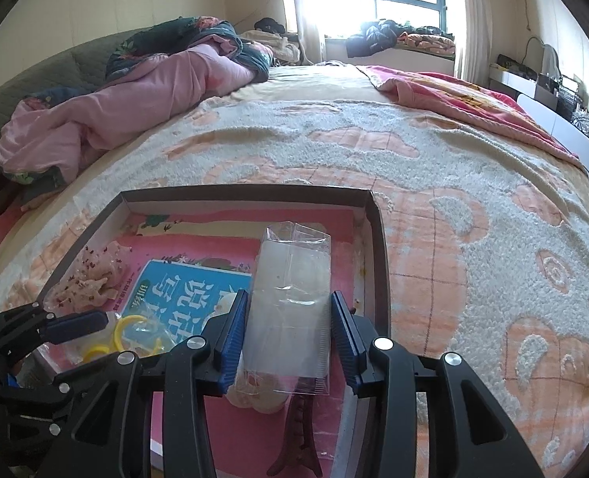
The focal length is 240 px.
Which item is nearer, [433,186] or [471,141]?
[433,186]

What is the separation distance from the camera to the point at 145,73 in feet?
1.649

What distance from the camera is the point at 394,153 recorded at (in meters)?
0.320

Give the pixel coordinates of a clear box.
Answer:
(292, 305)

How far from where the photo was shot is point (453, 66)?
5.178ft

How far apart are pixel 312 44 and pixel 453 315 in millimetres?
2555

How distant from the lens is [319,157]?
32.1cm

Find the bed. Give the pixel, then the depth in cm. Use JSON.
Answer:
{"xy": [449, 176], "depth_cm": 27.7}

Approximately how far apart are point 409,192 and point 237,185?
0.190m

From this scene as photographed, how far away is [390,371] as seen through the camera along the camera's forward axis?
63mm

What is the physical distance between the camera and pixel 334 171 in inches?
11.60

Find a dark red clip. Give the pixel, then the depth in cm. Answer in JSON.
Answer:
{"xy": [296, 435], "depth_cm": 10.2}

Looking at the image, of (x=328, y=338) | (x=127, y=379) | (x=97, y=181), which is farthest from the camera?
(x=97, y=181)

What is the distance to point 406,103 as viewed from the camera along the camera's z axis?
464 mm

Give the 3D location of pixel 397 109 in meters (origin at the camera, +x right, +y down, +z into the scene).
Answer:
(0.230, -0.288, 0.448)

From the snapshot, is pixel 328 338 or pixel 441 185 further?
pixel 441 185

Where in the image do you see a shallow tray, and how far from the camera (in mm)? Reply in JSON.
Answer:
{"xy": [378, 254], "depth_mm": 157}

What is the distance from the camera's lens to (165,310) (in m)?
0.166

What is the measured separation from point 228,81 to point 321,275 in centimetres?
87.4

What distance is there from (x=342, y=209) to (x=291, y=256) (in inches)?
3.97

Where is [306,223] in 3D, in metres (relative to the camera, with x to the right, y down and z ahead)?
(0.011, -0.014, 0.222)
